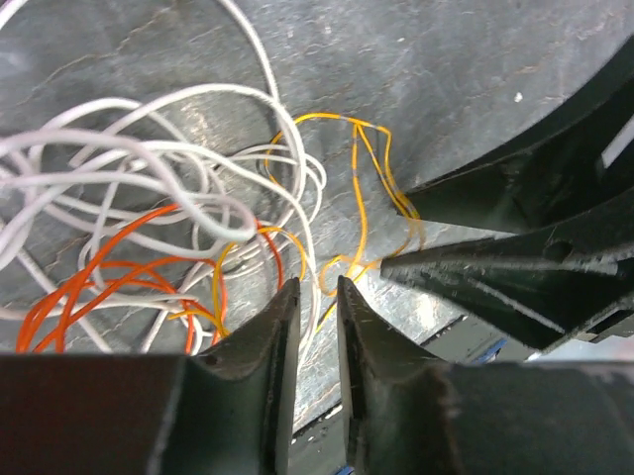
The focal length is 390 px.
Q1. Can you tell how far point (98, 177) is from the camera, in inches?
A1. 4.3 in.

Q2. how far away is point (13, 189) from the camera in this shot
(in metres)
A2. 0.117 m.

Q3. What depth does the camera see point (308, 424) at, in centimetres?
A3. 23.4 cm.

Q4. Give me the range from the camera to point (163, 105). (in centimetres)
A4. 13.1 cm.

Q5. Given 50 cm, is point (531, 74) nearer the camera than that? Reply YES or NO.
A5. YES.

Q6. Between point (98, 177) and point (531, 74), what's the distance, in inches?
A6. 10.2 in.

